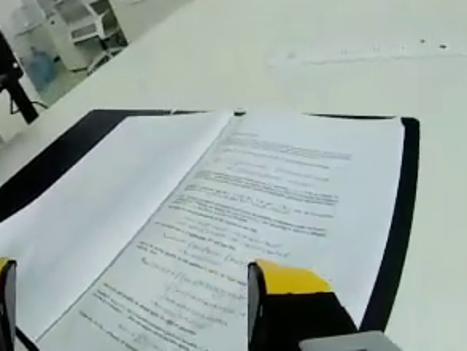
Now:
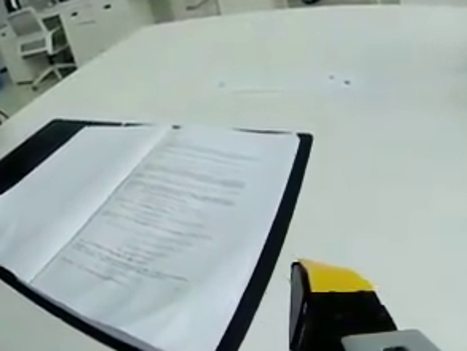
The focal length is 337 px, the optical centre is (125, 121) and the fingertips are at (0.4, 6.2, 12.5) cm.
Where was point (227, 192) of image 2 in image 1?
[315, 215]
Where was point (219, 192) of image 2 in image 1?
[304, 215]
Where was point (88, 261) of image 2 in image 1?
[111, 320]
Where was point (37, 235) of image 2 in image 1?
[56, 269]
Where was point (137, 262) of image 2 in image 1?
[180, 330]
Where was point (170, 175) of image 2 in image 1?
[233, 188]
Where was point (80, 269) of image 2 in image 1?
[100, 331]
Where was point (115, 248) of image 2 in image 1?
[150, 303]
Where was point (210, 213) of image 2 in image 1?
[291, 250]
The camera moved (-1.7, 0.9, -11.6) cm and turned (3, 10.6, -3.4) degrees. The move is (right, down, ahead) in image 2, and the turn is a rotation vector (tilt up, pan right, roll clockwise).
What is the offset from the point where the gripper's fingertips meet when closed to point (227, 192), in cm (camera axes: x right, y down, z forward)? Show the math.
Match in image 1: (315, 215)
Lens distortion: too large to triangulate
Depth: about 33.4 cm
Right of the camera: about 10.6 cm
Down from the camera: about 7.4 cm
Offset = (right, down, depth) - fingertips = (10.6, 7.4, 33.4) - (0.4, 6.2, 12.5) = (10.2, 1.2, 20.9) cm
Would the fingertips close on that exact spot? no
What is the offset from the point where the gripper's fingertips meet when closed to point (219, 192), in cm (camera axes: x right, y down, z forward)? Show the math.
Match in image 1: (304, 215)
Lens distortion: too large to triangulate
Depth: about 33.9 cm
Right of the camera: about 9.9 cm
Down from the camera: about 7.5 cm
Offset = (right, down, depth) - fingertips = (9.9, 7.5, 33.9) - (0.4, 6.2, 12.5) = (9.5, 1.3, 21.4) cm
Would the fingertips close on that exact spot? no
